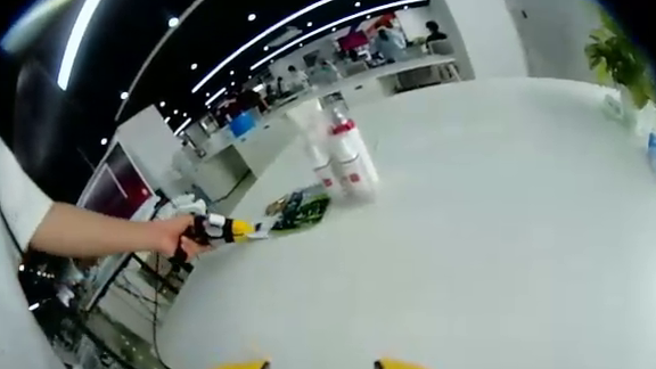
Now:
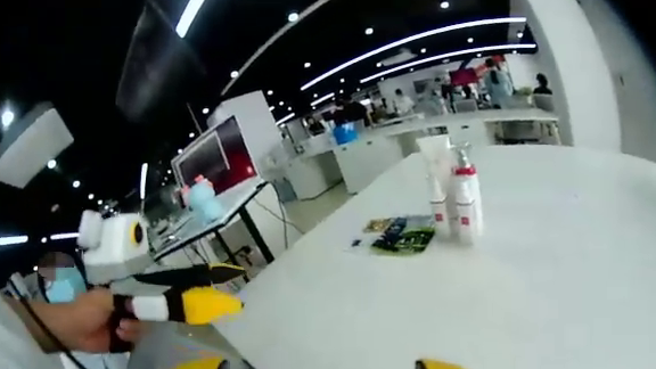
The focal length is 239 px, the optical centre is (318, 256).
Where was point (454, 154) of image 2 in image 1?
[327, 114]
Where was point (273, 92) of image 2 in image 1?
[166, 103]
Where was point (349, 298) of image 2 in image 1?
[259, 290]
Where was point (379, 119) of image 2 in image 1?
[274, 100]
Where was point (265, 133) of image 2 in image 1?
[163, 148]
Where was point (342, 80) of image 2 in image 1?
[232, 72]
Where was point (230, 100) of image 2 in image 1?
[125, 123]
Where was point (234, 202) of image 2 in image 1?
hidden
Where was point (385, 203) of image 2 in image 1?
[281, 182]
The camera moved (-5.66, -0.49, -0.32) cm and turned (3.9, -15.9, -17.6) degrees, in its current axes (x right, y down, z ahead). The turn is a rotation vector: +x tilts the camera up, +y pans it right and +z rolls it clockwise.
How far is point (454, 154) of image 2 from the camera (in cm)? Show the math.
Match in image 1: (327, 114)
Lens distortion: too large to triangulate
Depth ≈ 31.8 cm
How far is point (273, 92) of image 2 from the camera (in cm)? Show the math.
Match in image 1: (166, 103)
Lens distortion: too large to triangulate
Depth ≈ 446.1 cm
